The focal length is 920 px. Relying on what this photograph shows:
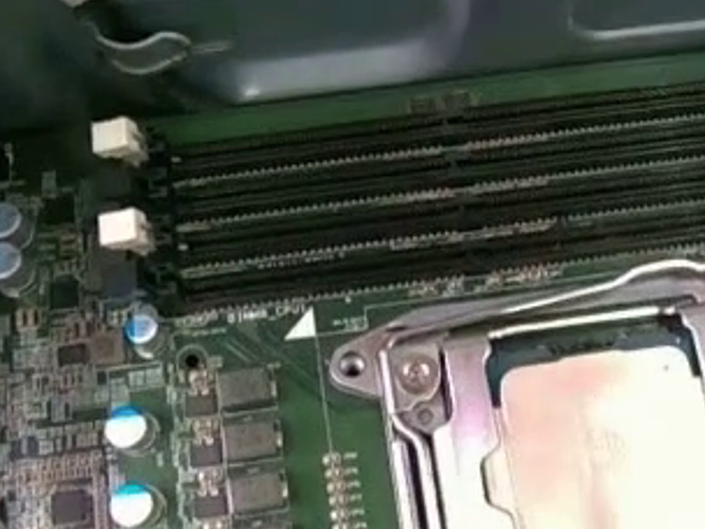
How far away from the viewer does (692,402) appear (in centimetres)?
17.5

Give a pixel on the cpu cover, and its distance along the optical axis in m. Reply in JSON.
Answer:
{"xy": [432, 467], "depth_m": 0.176}

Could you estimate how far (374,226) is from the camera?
0.20 m

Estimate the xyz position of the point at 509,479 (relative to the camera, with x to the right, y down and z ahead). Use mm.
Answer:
(30, 41, 173)

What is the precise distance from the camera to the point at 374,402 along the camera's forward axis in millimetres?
185

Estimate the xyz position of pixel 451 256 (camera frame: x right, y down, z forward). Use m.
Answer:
(0.021, -0.002, 0.192)

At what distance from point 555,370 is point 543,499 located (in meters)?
0.03

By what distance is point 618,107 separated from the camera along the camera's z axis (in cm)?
20.2

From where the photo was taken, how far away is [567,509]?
169mm

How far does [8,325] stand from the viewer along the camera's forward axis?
19.3cm

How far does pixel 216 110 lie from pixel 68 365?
0.06 m

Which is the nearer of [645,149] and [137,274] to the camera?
[137,274]

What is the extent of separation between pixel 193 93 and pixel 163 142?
0.02 metres

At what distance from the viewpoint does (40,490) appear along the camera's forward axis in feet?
0.59

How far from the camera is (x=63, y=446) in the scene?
0.18 metres

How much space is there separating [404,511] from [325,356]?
1.41 inches
